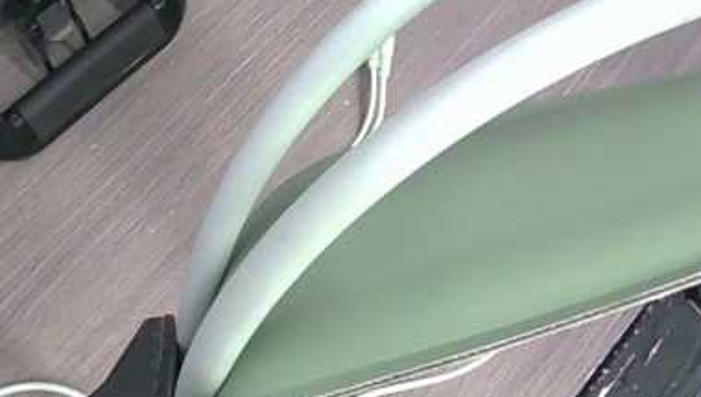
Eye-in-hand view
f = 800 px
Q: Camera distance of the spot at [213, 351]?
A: Approximately 9.3 centimeters.
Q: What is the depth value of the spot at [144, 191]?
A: 41.1 centimeters, roughly.
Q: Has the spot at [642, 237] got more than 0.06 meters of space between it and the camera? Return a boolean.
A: true
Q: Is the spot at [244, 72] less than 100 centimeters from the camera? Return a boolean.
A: true
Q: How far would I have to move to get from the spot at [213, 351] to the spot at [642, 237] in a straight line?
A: About 5.1 centimeters.
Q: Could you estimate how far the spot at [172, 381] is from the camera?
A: About 9.7 centimeters.
